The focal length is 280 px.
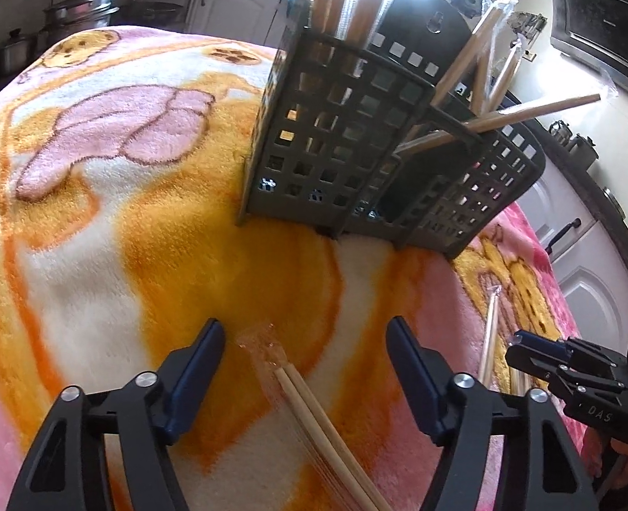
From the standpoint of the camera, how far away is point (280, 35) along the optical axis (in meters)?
1.070

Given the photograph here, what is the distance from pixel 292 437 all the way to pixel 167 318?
0.071m

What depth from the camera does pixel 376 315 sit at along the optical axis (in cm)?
15.0

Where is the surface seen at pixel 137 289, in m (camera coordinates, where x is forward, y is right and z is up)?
(0.106, -0.077, -0.015)

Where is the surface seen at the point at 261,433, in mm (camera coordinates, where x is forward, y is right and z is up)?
(94, -20, -69)

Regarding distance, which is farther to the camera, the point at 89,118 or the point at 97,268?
the point at 89,118

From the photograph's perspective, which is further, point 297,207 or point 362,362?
point 297,207

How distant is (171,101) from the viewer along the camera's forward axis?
19.8 centimetres

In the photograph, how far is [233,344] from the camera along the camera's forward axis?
0.364 ft

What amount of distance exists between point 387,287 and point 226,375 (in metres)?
0.105

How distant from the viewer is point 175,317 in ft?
0.350

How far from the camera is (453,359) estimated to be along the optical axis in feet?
0.503

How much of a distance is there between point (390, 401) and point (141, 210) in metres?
0.160

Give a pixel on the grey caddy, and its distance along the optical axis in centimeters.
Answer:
(370, 147), 12.7 centimeters

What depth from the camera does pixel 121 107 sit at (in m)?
0.170

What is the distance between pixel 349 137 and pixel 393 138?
0.85 inches

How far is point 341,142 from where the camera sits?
123 mm

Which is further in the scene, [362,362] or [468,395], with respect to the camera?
[362,362]
